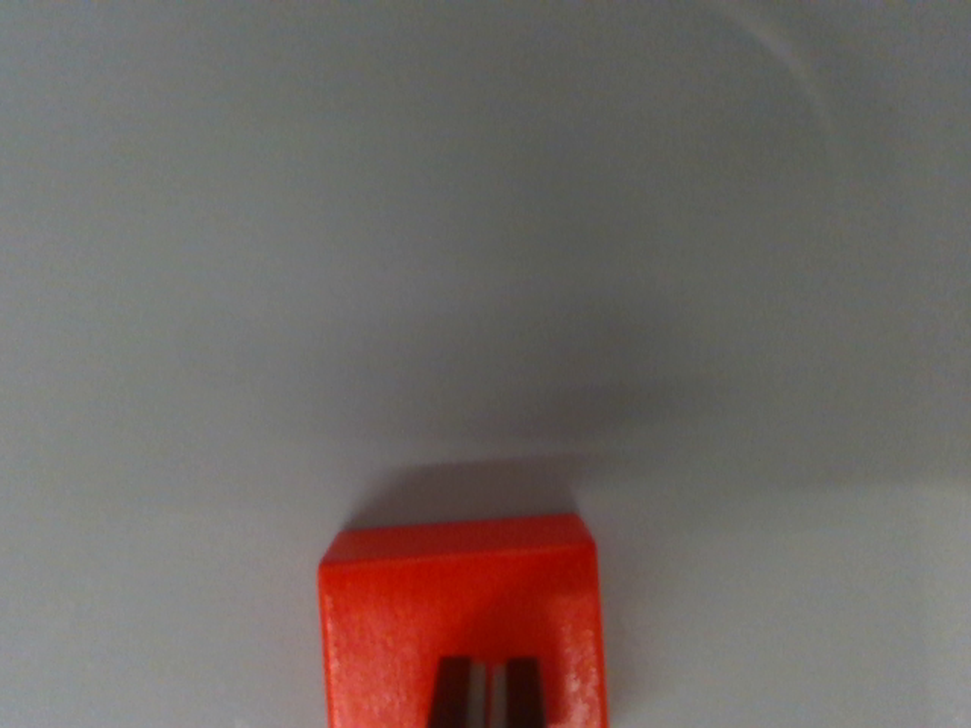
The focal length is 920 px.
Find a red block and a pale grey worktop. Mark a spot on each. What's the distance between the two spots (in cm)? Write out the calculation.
Red block: at (461, 615), depth ≈ 14.9 cm
Pale grey worktop: at (486, 228), depth ≈ 16.4 cm
Gap in the image plane ≈ 6.5 cm
Depth gap = 16.4 - 14.9 = 1.5 cm
Total distance = √(gap in the image plane² + depth gap²) = √(6.5² + 1.5²) = 6.7 cm
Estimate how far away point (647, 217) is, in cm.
16.5
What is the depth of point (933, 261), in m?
0.17
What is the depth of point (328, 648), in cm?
14.9
